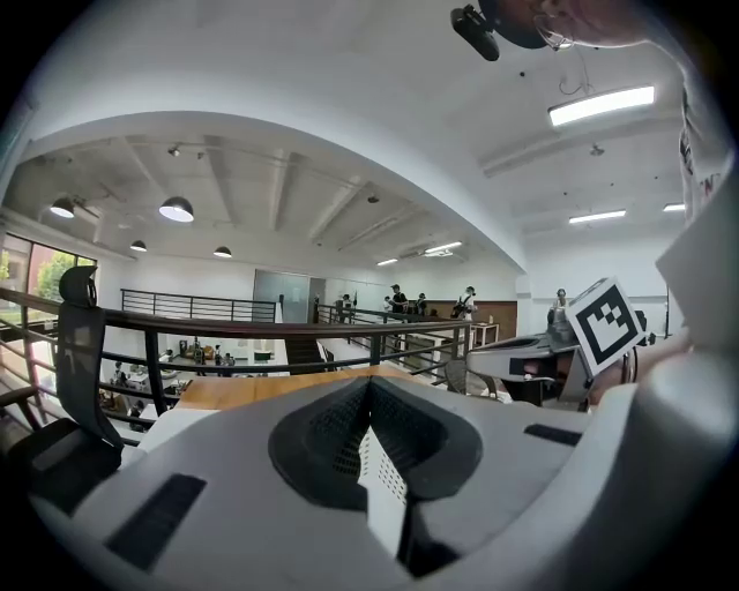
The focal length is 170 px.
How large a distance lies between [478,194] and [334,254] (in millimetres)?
5107

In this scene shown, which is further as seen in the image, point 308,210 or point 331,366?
point 308,210

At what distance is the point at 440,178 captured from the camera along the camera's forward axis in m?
1.576

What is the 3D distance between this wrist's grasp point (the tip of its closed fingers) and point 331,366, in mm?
985

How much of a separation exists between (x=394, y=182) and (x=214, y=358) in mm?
7179

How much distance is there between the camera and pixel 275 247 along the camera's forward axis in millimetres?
5784

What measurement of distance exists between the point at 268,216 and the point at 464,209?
5.338m

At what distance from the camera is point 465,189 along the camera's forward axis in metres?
1.908

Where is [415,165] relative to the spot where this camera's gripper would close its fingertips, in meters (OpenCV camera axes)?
(0.424, -1.212, 1.246)

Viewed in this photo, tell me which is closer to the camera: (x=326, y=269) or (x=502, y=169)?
(x=502, y=169)

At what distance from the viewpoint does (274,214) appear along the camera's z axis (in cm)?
456.8

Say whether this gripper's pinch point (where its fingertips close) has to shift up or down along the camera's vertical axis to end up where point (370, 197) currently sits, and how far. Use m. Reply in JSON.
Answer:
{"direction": "up", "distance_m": 1.651}

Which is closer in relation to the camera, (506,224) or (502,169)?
(502,169)

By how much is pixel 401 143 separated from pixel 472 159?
5.953 ft

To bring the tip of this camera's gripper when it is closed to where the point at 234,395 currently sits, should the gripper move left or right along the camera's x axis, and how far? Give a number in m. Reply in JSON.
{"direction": "left", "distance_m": 0.492}

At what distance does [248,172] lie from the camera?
2912 millimetres

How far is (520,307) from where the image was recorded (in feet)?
12.487

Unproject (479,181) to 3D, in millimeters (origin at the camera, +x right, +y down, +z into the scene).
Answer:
(1789, -1769, 2224)

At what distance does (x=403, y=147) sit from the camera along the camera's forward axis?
131.2cm

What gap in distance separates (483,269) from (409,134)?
4757 millimetres

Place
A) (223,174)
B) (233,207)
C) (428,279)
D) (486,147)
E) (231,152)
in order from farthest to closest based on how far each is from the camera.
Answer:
(428,279)
(233,207)
(223,174)
(231,152)
(486,147)

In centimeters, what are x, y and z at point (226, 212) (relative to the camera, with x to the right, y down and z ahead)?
(-424.0, -239.2, 412.9)

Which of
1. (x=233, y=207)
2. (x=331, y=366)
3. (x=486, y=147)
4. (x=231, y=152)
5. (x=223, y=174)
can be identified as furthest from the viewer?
(x=233, y=207)

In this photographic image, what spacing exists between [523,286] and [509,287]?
46.5 cm

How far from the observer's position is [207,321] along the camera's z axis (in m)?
0.655

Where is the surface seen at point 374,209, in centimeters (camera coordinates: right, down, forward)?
(17.8, -213.7, 423.6)

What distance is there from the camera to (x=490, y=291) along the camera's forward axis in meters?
4.618
